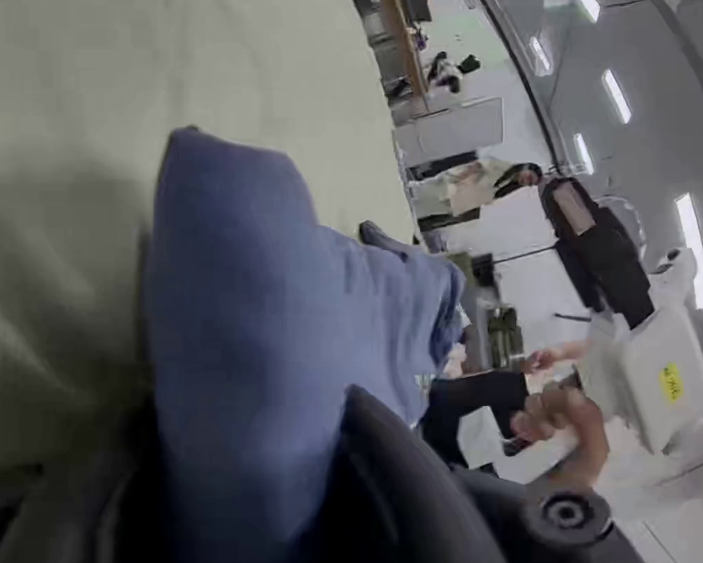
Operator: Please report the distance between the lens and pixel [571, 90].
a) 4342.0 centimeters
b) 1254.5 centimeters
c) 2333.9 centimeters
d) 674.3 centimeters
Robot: d)
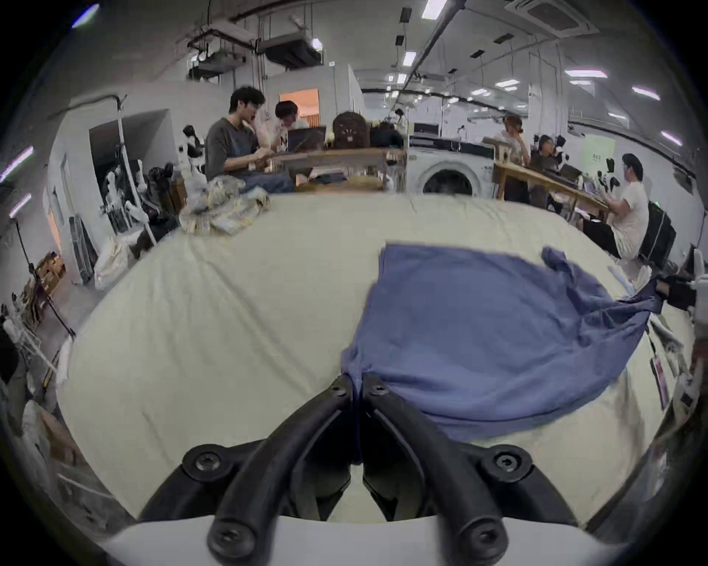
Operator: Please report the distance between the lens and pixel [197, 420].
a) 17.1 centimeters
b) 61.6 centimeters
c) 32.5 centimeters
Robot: a)
